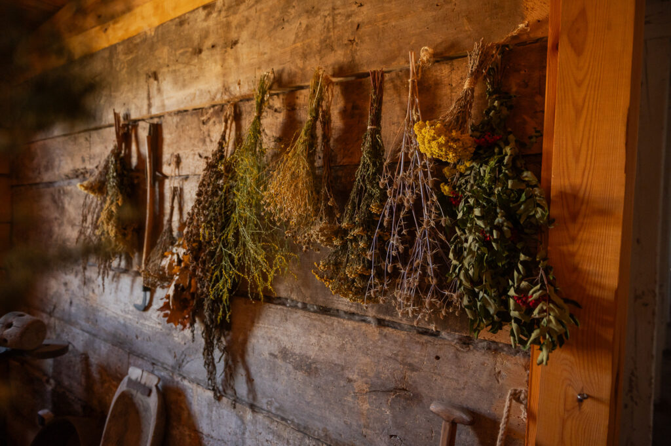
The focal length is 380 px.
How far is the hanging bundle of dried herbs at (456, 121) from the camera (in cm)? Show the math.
Opposite edges: (519, 25), (457, 162)
Physical size ≈ 39.6 cm
Size in pixels = √((519 - 457)² + (162 - 25)²) = 150 px
Depth = focal length × physical size / size in pixels = 380 × 39.6 / 150 = 100.3 cm
